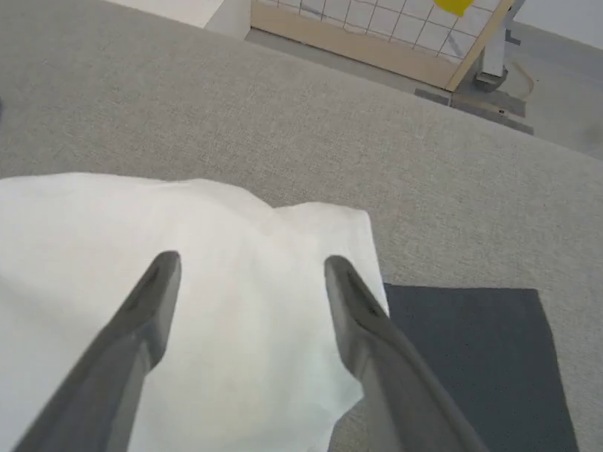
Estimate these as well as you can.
(1) Is the spot at (436, 32) at less than 2 metres from the camera? (Y/N)
Solution: Y.
(2) Is the spot at (224, 119) at less than 0.5 metres from the camera? (Y/N)
Solution: Y.
(3) Is the spot at (524, 100) at less than 0.65 metres from the camera? (Y/N)
Solution: N.
(4) Is the spot at (221, 356) at less than 0.09 metres from the camera? (Y/N)
Solution: N.
(5) Is the spot at (163, 428) at less than 0.2 metres from the camera? (Y/N)
Solution: Y.
(6) Is the spot at (44, 123) at less than 0.12 metres from the camera? (Y/N)
Solution: N.
(7) The spot at (140, 308) is how far from the camera? Tell me briefly.
Solution: Around 0.081 metres.
